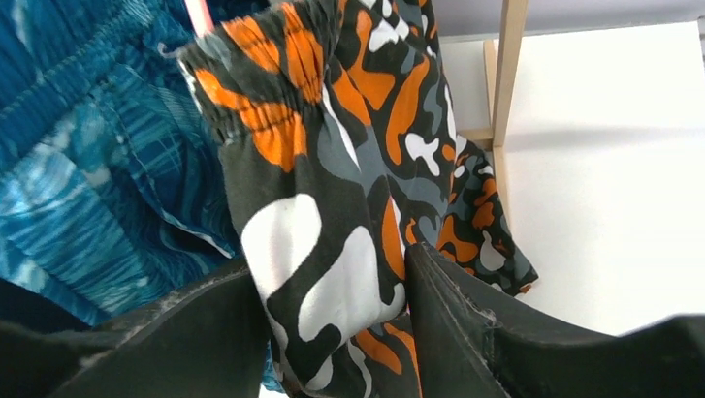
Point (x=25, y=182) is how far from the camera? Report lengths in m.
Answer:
0.102
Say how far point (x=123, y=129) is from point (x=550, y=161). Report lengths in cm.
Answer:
47.8
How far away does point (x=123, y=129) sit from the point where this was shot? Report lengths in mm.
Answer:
126
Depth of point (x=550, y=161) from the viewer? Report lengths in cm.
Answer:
49.4
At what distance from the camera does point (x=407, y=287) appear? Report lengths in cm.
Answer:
13.0
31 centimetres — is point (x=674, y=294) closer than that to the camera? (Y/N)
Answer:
N
